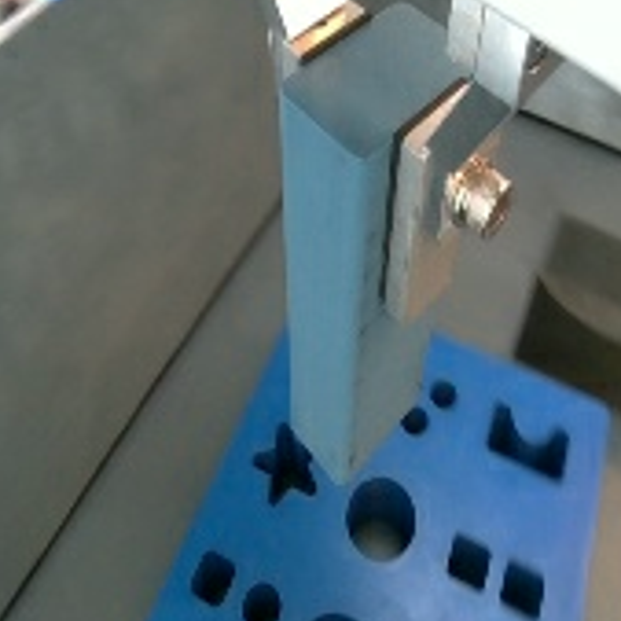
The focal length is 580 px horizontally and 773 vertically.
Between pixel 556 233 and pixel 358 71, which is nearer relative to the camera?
pixel 358 71

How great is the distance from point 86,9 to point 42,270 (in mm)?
154

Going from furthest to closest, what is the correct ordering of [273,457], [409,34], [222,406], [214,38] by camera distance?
1. [214,38]
2. [222,406]
3. [273,457]
4. [409,34]

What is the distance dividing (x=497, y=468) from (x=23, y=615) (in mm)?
321

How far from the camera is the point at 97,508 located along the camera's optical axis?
1.362 ft

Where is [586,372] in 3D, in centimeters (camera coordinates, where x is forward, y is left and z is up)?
(43.0, -21.1, -3.6)

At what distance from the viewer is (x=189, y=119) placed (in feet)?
1.65

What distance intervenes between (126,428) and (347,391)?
326mm

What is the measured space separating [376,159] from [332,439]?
8.3cm

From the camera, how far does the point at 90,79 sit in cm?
44.4

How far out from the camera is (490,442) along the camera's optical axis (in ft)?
1.34

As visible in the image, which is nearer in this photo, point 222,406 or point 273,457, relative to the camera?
point 273,457

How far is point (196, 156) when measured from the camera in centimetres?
50.4

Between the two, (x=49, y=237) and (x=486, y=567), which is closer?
(x=486, y=567)

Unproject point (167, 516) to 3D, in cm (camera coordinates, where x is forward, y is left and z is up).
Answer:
(41.0, 10.2, -11.1)

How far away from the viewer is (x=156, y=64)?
19.07 inches

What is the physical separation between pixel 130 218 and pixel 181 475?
0.515 ft

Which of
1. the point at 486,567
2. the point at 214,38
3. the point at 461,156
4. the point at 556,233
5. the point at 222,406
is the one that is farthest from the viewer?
the point at 214,38

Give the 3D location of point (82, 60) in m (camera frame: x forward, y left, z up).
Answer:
(0.441, 0.169, 0.139)

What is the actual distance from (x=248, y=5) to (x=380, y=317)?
46.4cm

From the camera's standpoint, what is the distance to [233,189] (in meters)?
0.53

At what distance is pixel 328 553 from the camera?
339 mm

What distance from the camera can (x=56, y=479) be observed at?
1.327ft
